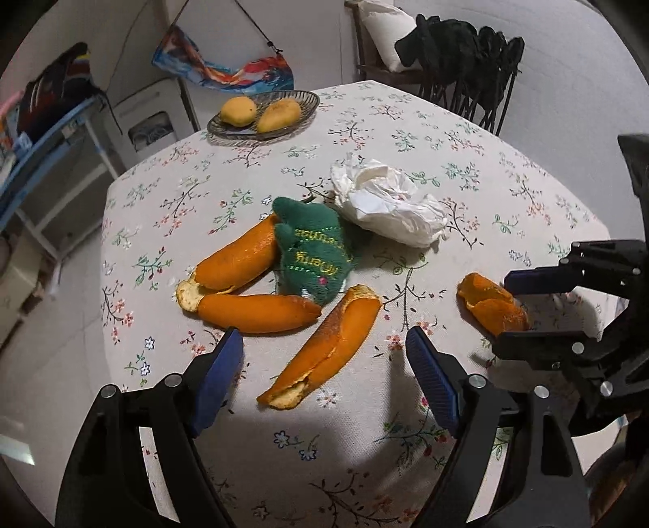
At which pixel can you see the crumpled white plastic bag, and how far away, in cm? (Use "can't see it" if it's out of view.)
(390, 203), 12.3 centimeters
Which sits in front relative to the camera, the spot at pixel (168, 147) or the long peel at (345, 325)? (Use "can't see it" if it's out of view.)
the long peel at (345, 325)
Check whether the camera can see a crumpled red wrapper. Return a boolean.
false
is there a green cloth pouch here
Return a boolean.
true
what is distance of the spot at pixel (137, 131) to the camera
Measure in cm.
73.4 centimeters
